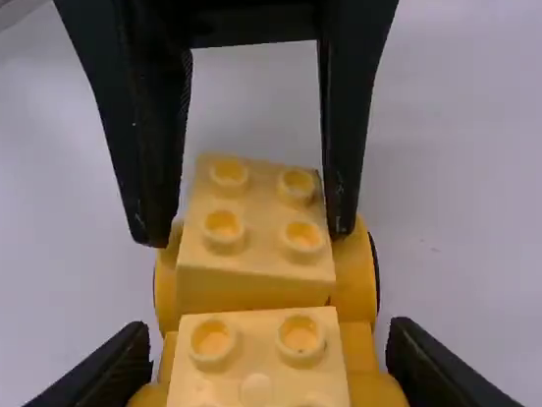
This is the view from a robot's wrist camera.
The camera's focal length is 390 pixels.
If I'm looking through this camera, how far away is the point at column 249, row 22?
128 mm
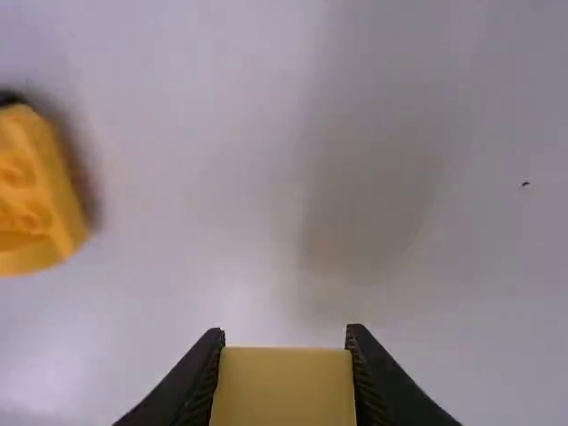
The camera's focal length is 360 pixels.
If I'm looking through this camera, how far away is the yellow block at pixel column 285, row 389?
83 mm
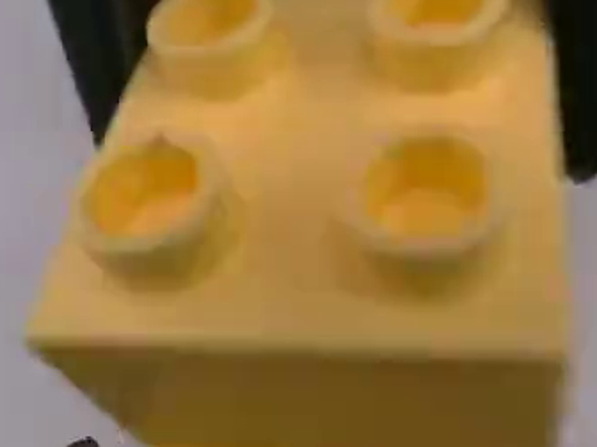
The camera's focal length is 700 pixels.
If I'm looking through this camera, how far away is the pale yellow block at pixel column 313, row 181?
47 mm
